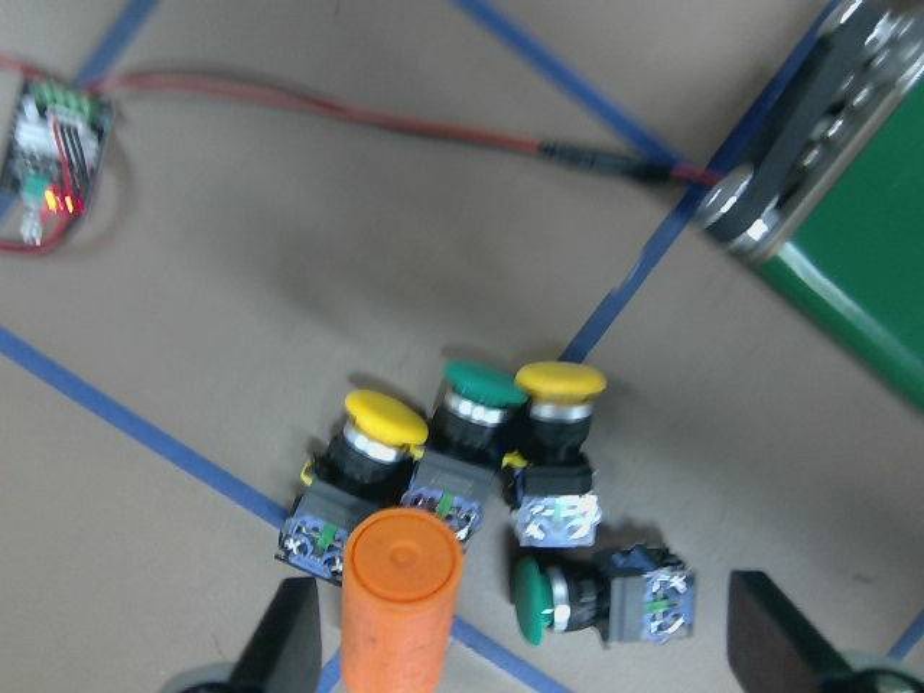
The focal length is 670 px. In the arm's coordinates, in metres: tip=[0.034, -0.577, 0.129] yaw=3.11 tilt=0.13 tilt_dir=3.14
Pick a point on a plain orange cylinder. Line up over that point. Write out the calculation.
Plain orange cylinder: pixel (402, 566)
Spot straight below the gripper: (461, 454)
Offset right in the picture ≈ -0.026 m
Offset up in the picture ≈ -0.033 m
Picture right, in the arm's axes = (cos(yaw), sin(yaw)) = (cos(3.11), sin(3.11)) = (-1.000, 0.032)
Picture up, in the arm's axes = (-sin(yaw), cos(yaw)) = (-0.032, -1.000)
Move = offset right × picture right + offset up × picture up = -0.026 × (-1.000, 0.032) + (-0.033) × (-0.032, -1.000) = (0.027, 0.032) m
New position = tip + move = (0.034, -0.577) + (0.027, 0.032) = (0.061, -0.545) m
Distance to move = √(0.027² + 0.032²) = 0.042 m
Lined up before moving (within 0.02 m)? 0.042 ≥ 0.02, so no
